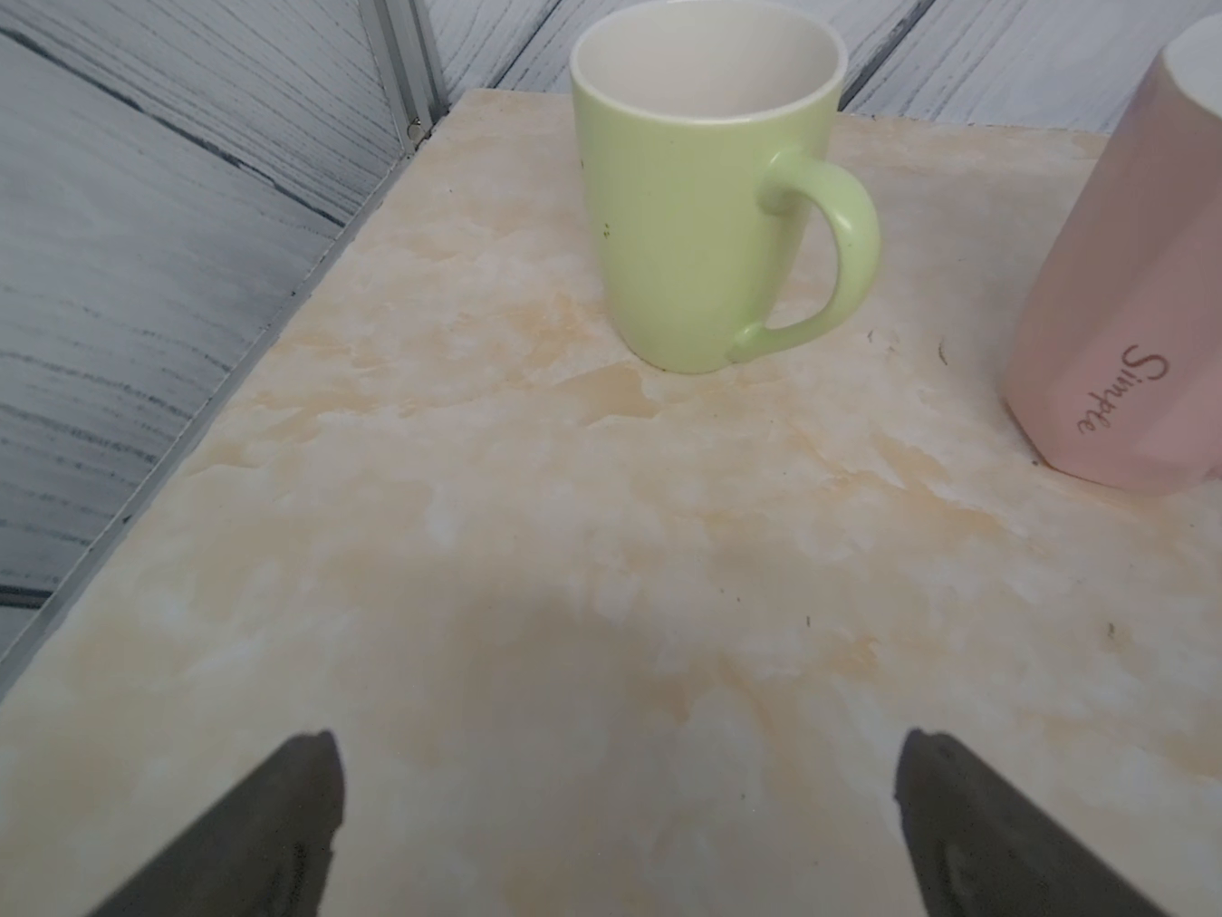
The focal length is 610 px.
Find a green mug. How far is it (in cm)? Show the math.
Location: (697, 206)
Edges: (586, 203), (826, 161)
Size in pixels = sqrt((826 - 586)^2 + (203 - 161)^2) = 244 px
Physical size: about 7.1 cm
Depth = focal length * physical size / size in pixels = 610 * 7.1 / 244 = 17.8 cm
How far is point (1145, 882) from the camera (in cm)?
13.8
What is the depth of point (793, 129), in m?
0.157
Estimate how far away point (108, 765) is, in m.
0.163
